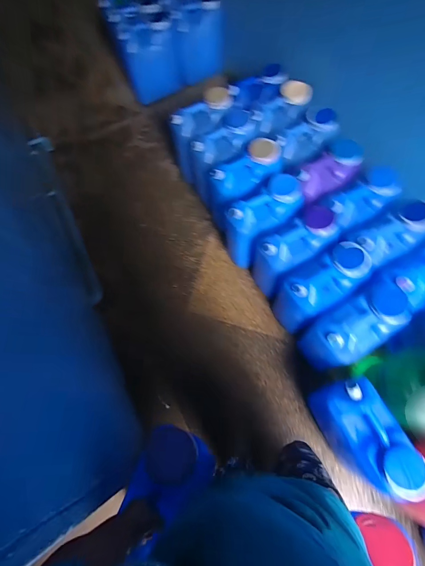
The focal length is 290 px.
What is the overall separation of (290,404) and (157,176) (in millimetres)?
1419

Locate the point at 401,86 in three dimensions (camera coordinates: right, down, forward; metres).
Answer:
(0.734, -0.762, 1.122)

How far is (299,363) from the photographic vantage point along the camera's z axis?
1.357 m

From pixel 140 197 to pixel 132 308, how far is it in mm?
641

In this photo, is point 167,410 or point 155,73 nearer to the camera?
point 167,410

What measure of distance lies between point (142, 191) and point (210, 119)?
21.35 inches

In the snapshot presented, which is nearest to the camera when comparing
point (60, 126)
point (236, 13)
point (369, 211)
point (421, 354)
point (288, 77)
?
point (421, 354)

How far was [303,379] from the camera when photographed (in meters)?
1.332

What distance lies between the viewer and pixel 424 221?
1.102m

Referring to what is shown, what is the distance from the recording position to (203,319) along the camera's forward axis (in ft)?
4.852

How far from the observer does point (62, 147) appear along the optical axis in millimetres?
1998

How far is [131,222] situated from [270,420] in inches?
48.15

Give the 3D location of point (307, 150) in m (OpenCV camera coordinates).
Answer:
(0.443, -0.614, 1.342)

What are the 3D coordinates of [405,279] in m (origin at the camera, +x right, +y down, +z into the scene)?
(0.676, -0.012, 1.011)

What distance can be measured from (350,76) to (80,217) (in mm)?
1474

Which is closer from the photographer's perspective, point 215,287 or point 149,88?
point 215,287

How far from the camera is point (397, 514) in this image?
1064 mm

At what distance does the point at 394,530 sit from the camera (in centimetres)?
59.7

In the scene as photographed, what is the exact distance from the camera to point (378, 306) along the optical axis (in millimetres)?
1014

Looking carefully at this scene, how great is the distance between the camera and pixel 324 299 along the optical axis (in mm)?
1071

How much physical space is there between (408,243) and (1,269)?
5.197ft

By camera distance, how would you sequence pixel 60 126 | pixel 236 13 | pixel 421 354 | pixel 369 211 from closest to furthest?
1. pixel 421 354
2. pixel 369 211
3. pixel 236 13
4. pixel 60 126

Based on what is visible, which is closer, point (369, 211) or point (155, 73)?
point (369, 211)
